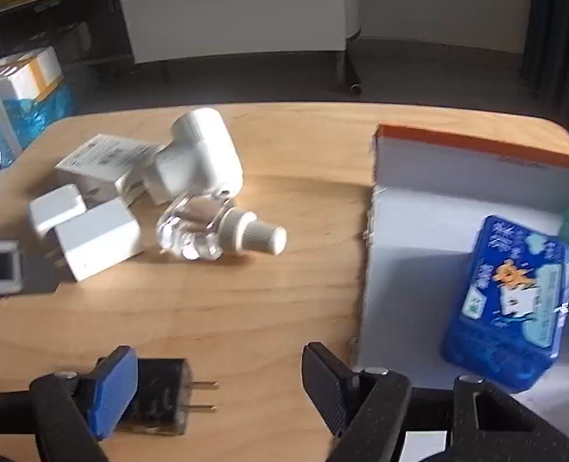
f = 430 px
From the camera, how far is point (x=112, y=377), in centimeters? Roughly 9.8 centimeters.
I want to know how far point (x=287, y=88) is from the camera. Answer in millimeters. Roughly 1298 millimeters.
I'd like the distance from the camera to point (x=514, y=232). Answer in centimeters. Roughly 21.8 centimeters.
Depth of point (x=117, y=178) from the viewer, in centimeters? Roughly 28.9 centimeters.
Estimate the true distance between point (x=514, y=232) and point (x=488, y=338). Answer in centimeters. Roughly 7.1 centimeters.
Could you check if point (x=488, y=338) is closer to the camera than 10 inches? Yes.
